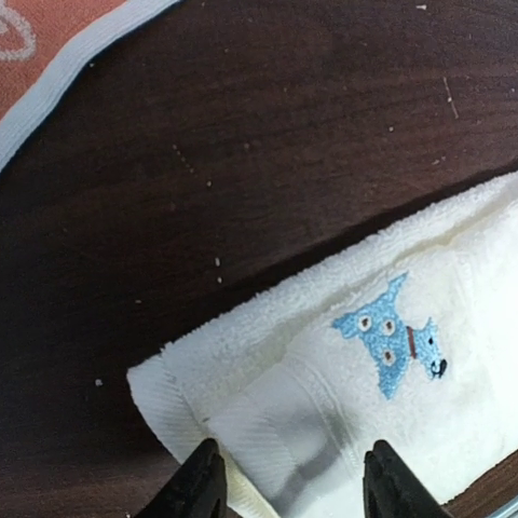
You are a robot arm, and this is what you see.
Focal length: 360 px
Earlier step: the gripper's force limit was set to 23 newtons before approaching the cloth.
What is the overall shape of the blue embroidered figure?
The shape of a dog
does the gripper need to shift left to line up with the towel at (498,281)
no
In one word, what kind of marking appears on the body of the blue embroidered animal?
Spots
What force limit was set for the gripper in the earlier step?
23 newtons
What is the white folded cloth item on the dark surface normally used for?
It is normally used for drying the hands, face or body.
